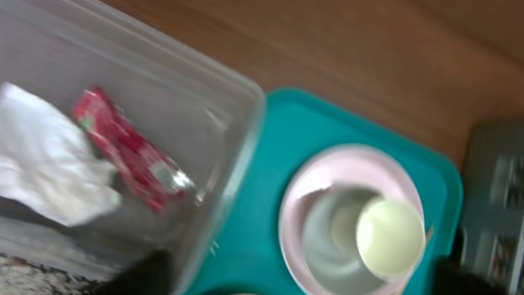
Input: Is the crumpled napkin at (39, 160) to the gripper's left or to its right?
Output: Left.
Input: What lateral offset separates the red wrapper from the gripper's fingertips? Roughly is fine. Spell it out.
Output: Left: seventeen centimetres.
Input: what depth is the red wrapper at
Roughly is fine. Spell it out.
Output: Thirty-one centimetres.
